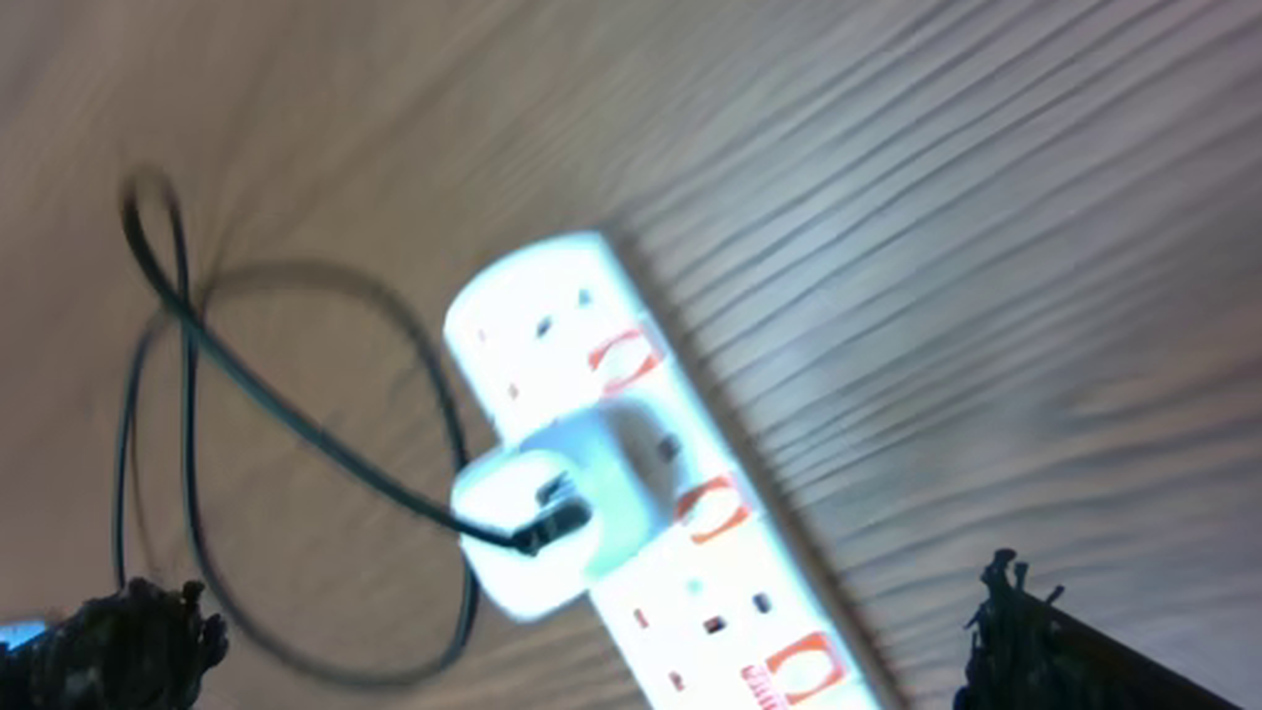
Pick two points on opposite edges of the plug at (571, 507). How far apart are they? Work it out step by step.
Actual size ≈ 4.6 cm
Edge pixels: (535, 434), (606, 576)
Size in the image = √((606 - 535)² + (576 - 434)²) = 159 px
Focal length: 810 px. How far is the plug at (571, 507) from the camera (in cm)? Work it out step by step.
Distance = focal length · actual size / size in the image = 810 · 4.6 / 159 = 23.4 cm
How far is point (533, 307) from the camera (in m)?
0.27
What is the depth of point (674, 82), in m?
0.27
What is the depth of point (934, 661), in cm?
24.5
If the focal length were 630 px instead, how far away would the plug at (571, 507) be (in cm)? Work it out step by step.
Distance = focal length · actual size / size in the image = 630 · 4.6 / 159 = 18.2 cm
